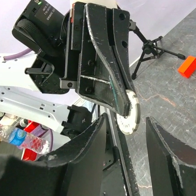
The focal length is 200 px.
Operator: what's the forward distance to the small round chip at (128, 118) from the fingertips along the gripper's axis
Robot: 0.4 in
